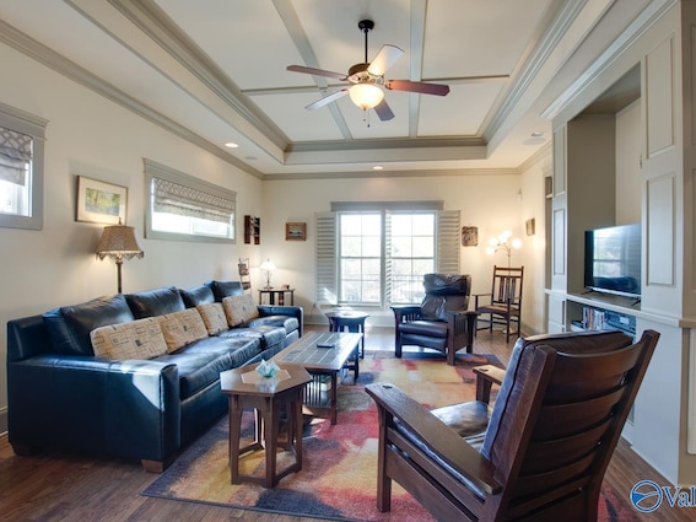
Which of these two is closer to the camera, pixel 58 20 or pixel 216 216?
pixel 58 20

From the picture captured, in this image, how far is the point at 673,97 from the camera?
1.94 metres

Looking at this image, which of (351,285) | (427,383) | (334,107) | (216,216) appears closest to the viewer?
(427,383)

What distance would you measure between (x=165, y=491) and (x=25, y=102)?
9.14ft

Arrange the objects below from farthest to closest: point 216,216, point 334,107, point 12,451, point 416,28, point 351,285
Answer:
point 351,285 → point 216,216 → point 334,107 → point 416,28 → point 12,451

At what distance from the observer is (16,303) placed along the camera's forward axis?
101 inches

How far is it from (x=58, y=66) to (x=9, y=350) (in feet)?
6.89

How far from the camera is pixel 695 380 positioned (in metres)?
1.85

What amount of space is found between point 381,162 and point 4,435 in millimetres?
5108

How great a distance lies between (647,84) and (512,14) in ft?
3.60

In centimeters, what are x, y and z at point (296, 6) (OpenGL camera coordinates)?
(-38, 186, -262)

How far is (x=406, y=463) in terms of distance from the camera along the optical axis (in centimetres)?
153

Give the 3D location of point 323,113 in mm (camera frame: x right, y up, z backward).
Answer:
(-306, 1859, -4506)

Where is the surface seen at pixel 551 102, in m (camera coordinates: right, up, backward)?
(1.95, 1.51, -3.36)

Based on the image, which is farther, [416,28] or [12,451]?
[416,28]

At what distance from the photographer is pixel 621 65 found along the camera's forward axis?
7.87 ft

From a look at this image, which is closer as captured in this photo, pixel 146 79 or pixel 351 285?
pixel 146 79

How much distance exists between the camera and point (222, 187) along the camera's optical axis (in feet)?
17.3

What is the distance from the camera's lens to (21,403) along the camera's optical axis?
7.32ft

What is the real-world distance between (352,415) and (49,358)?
2043 mm

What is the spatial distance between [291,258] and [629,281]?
16.8 ft

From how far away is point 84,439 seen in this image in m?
2.17

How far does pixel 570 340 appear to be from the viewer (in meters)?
1.13
